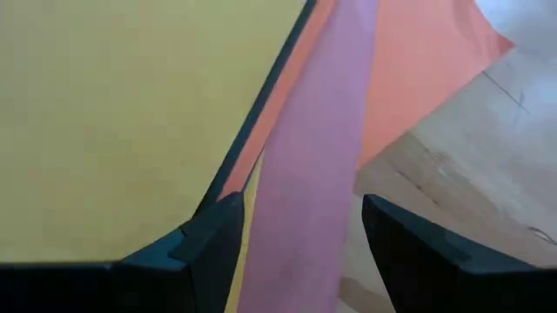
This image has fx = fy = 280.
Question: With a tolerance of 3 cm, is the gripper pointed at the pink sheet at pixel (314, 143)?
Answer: yes

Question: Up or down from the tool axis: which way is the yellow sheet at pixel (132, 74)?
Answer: up

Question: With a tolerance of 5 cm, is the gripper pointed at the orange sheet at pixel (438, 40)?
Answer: no

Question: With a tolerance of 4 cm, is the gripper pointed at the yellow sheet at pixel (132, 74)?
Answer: no

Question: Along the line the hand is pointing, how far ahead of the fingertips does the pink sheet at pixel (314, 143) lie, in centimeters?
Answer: 3.0 cm

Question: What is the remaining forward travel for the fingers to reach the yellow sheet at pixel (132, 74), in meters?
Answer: 0.028 m

